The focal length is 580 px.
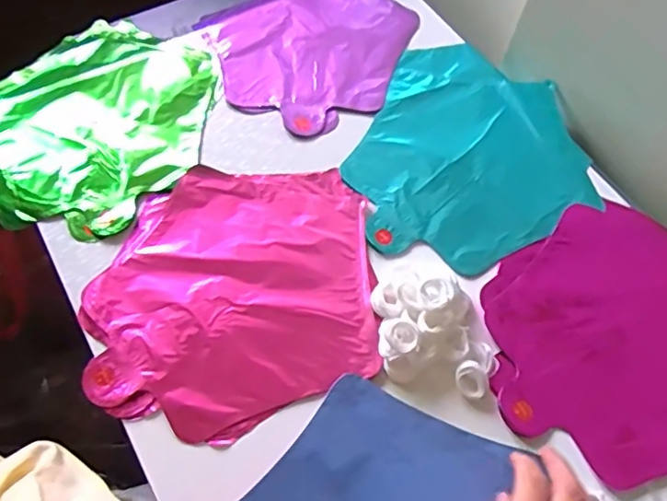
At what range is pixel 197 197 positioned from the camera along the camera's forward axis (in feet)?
1.73

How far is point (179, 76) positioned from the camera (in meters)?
0.60

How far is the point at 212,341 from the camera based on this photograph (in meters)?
0.46

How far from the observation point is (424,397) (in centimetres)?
45.4

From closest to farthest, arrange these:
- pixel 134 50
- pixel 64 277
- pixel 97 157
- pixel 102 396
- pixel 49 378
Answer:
1. pixel 102 396
2. pixel 64 277
3. pixel 97 157
4. pixel 134 50
5. pixel 49 378

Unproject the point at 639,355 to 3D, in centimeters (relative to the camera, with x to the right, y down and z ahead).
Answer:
(24.2, 8.4, 46.8)

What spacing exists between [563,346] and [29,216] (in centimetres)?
48.0

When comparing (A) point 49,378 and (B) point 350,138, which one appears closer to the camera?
(B) point 350,138

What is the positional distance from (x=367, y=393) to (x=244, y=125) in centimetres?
29.5

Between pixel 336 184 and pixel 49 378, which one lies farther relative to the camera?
pixel 49 378

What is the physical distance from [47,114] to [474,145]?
1.392 ft

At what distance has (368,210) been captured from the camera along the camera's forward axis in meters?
0.53

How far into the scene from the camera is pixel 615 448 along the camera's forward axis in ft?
1.43

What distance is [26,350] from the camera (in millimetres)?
997

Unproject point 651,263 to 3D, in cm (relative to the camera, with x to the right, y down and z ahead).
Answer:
(27.9, 1.2, 51.8)

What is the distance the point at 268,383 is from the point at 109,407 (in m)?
0.12

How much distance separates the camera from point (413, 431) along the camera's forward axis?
0.44 metres

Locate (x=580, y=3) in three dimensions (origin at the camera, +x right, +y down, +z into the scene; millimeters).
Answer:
(246, -246, 587)

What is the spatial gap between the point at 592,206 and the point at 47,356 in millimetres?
906

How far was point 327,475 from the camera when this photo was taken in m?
0.41

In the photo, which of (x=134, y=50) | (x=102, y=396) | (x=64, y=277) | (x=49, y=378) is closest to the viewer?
(x=102, y=396)

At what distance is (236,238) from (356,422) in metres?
0.19

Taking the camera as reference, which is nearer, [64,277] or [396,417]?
[396,417]
